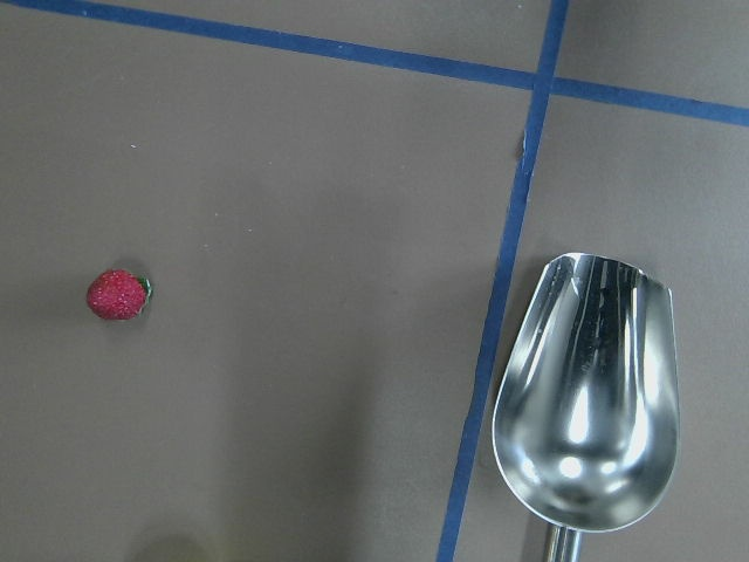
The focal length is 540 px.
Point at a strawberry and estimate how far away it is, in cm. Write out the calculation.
Position in the image: (118, 295)
Edge pixels: (118, 269), (118, 319)
Span in pixels = 319 - 269 = 50 px
True span ≈ 3.0 cm
Distance = focal length * true span / span in pixels = 540 * 3.0 / 50 = 32.4 cm
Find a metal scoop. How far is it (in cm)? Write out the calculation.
Position in the image: (586, 427)
Edge pixels: (585, 254), (585, 530)
Span in pixels = 530 - 254 = 276 px
True span ≈ 14.9 cm
Distance = focal length * true span / span in pixels = 540 * 14.9 / 276 = 29.2 cm
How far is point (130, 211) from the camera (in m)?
0.340
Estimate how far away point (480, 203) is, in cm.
32.2
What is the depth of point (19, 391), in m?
0.351
